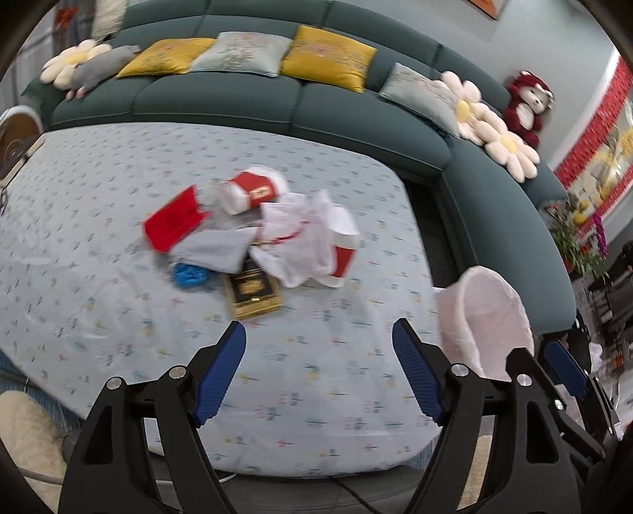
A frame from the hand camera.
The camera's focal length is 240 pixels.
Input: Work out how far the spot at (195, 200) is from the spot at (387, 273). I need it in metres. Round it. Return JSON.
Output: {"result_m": 0.30}
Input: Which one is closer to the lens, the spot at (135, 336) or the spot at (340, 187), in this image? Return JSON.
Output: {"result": "spot at (135, 336)"}
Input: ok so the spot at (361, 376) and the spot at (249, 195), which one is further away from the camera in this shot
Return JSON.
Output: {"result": "spot at (249, 195)"}
